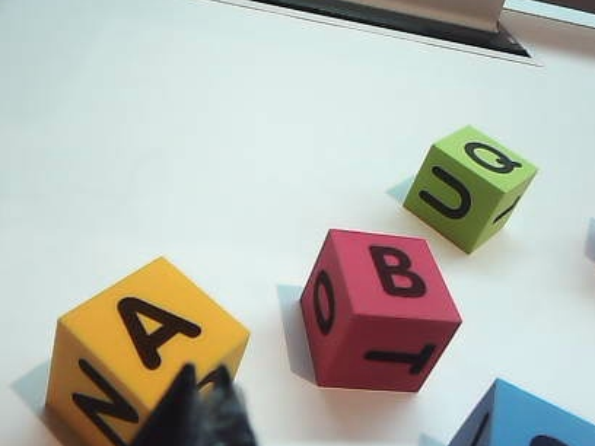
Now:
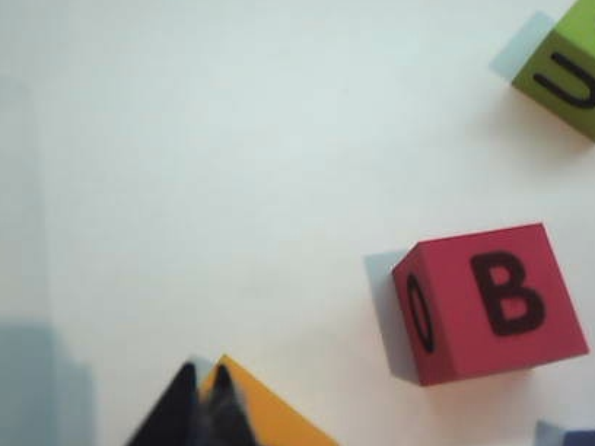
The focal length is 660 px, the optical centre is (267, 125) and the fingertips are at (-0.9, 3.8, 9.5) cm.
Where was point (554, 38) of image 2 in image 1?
[433, 152]
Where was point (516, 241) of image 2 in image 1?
[405, 245]
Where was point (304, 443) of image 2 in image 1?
[218, 323]
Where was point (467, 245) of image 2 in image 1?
[367, 238]
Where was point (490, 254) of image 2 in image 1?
[385, 247]
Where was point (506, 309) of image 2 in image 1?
[396, 281]
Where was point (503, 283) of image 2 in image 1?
[394, 265]
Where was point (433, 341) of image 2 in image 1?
[334, 316]
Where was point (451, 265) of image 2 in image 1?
[354, 248]
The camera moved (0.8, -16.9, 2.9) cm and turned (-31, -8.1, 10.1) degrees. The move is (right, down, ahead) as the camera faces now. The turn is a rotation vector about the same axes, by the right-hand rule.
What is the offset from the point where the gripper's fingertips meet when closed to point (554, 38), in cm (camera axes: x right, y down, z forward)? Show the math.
Same point in image 1: (433, 152)
Lens distortion: small
Corrected for the turn = (433, 152) rotated by (31, 8.1, -10.1) degrees = (540, -292)
Shift in y = -292 − 38 = -330 px
Pixels from centre = -292 − 125 = -417 px
Depth = (focal length × move down − pixels from centre × move ahead) ÷ shift = (660 × (-16.9) − (-417) × 2.9) ÷ (-330) = (-11154 − (-1209.3)) ÷ (-330) = -9944.7 ÷ (-330) = 30.1 cm
Right of the camera = (x − centre x) × depth ÷ focal length = (554 − 267) × 30.1 ÷ 660 = 13.1 cm
Down from the camera = (y − centre y) × depth ÷ focal length = (38 − 125) × 30.1 ÷ 660 = -4.0 cm
Offset = (right, down, depth) − fingertips = (13.1, -4.0, 30.1) − (-0.9, 3.8, 9.5) = (14.0, -7.8, 20.6) cm
Between the fingers? no
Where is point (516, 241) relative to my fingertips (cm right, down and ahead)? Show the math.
Same point in image 1: (405, 245)
Lens distortion: small
Corrected for the turn = (405, 245) rotated by (31, 8.1, -10.1) degrees = (507, -165)
Shift in y = -165 − 241 = -406 px
Pixels from centre = -165 − 125 = -290 px
Depth = (focal length × move down − pixels from centre × move ahead) ÷ shift = (660 × (-16.9) − (-290) × 2.9) ÷ (-406) = (-11154 − (-841)) ÷ (-406) = -10313 ÷ (-406) = 25.4 cm
Right of the camera = (x − centre x) × depth ÷ focal length = (516 − 267) × 25.4 ÷ 660 = 9.6 cm
Down from the camera = (y − centre y) × depth ÷ focal length = (241 − 125) × 25.4 ÷ 660 = 4.5 cm
Offset = (right, down, depth) − fingertips = (9.6, 4.5, 25.4) − (-0.9, 3.8, 9.5) = (10.5, 0.7, 15.9) cm
Between the fingers? no
